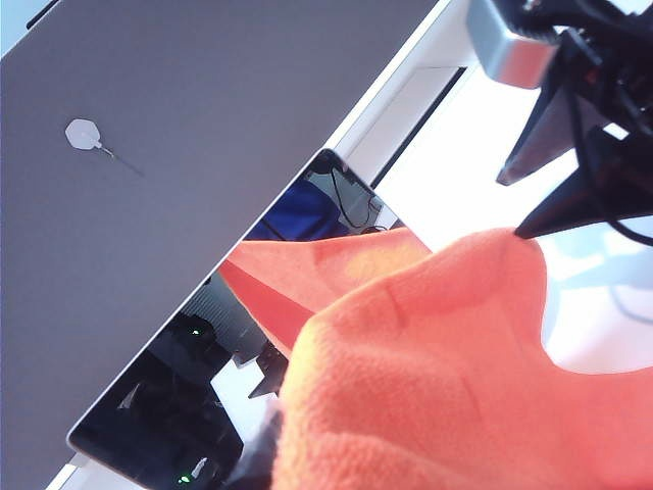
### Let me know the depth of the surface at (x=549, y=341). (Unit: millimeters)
340 millimeters

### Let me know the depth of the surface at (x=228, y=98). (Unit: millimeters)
556 millimeters

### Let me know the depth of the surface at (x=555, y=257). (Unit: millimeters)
375 millimeters

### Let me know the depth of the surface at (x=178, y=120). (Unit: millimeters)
529 millimeters

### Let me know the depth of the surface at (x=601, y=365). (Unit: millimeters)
310 millimeters

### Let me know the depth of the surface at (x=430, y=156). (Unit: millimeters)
543 millimeters

